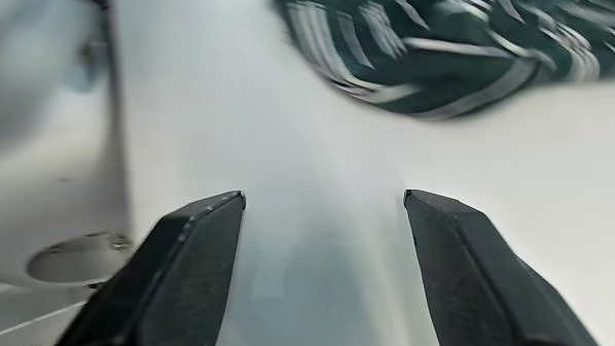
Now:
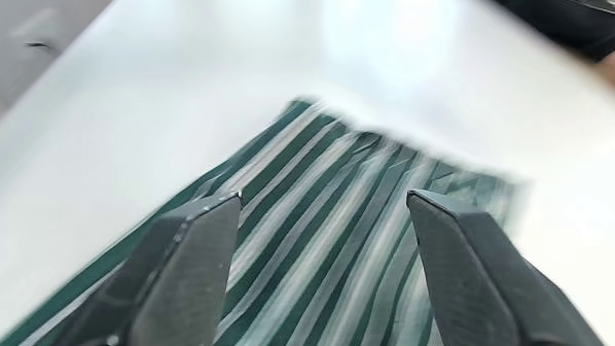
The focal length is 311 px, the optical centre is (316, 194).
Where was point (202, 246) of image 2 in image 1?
on the gripper
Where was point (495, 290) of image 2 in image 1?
on the gripper
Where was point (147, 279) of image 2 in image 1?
on the gripper
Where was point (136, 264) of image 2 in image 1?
on the gripper
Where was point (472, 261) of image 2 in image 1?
on the gripper
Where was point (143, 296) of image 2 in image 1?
on the gripper
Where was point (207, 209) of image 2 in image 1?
on the gripper
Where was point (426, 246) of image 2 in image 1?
on the gripper
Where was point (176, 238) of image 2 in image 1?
on the gripper
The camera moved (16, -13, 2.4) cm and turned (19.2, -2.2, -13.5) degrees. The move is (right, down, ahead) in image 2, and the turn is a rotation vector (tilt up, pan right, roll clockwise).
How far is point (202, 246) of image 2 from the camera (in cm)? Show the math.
Match in image 1: it moves with the camera, so can't triangulate
Depth: about 7.3 cm
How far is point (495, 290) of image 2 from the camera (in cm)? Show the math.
Match in image 1: it moves with the camera, so can't triangulate
Depth: about 5.7 cm
